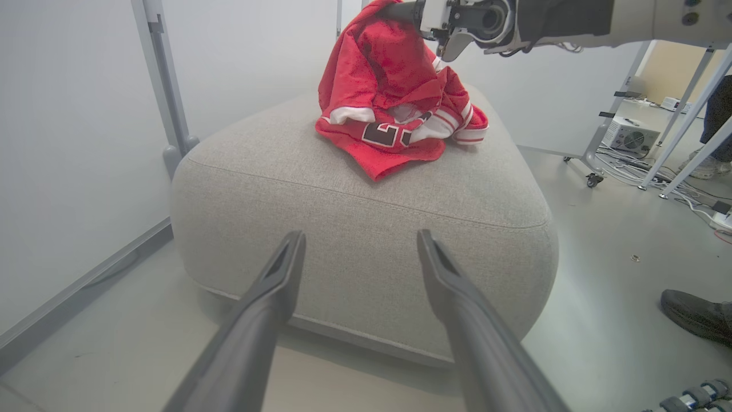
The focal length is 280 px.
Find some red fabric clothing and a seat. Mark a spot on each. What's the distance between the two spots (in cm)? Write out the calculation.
Red fabric clothing: pixel (388, 86), depth ≈ 35.1 cm
Seat: pixel (366, 189), depth ≈ 32.8 cm
Gap across the image ≈ 13.3 cm
Depth gap = 35.1 - 32.8 = 2.3 cm
Straight-line distance = √(gap across the image² + depth gap²) = √(13.3² + 2.3²) = 13.5 cm
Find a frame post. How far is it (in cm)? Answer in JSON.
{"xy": [163, 74], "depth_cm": 58.0}
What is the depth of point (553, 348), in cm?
52.8
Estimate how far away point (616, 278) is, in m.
0.717
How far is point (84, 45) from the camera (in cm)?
42.5
